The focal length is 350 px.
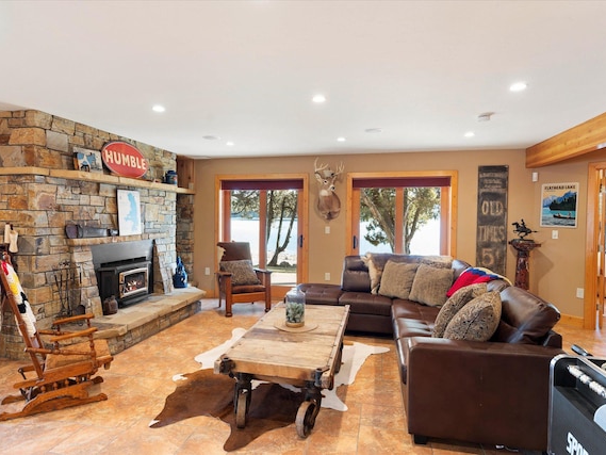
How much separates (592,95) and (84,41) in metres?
3.73

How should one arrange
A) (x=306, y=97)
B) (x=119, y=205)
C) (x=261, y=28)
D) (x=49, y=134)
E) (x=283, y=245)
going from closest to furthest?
1. (x=261, y=28)
2. (x=306, y=97)
3. (x=49, y=134)
4. (x=119, y=205)
5. (x=283, y=245)

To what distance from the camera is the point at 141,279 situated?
187 inches

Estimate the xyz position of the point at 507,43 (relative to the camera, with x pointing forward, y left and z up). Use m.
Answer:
(2.03, -1.17, 1.05)

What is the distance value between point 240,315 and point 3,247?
285 cm

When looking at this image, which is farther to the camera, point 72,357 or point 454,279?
point 454,279

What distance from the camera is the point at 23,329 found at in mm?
2514

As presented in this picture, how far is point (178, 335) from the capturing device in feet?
13.8

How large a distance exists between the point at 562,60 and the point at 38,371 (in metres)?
4.14

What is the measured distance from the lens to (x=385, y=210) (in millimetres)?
5720

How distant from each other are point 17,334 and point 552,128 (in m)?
6.02

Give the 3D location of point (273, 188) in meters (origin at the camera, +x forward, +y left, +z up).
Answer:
(5.92, 0.51, 0.67)

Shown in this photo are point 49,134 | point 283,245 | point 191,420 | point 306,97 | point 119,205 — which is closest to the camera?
point 191,420

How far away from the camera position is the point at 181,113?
3.47 meters

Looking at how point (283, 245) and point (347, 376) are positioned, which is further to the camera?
point (283, 245)

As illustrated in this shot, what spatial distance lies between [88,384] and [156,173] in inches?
131

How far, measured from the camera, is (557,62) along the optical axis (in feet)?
7.51

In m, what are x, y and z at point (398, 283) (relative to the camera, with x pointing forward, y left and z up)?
(4.26, -1.15, -0.68)

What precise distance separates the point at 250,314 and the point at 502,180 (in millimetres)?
4163

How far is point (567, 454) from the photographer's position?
4.56ft

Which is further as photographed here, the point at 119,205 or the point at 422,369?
the point at 119,205

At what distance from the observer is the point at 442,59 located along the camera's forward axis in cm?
225

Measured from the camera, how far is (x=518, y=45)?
6.76 feet
